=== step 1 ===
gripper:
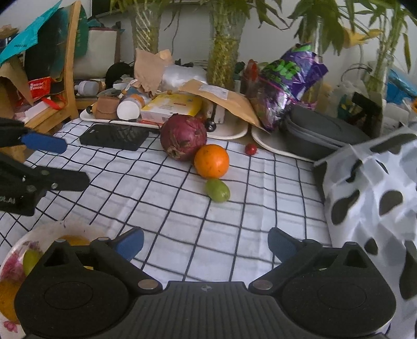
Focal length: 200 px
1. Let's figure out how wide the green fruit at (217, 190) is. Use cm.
2.8 centimetres
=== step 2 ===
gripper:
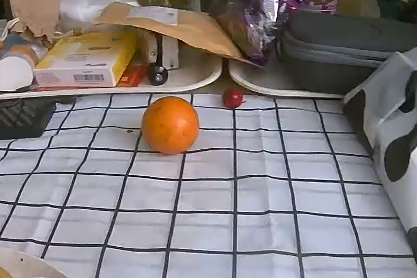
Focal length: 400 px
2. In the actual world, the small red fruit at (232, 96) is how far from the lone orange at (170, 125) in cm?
10.9 centimetres
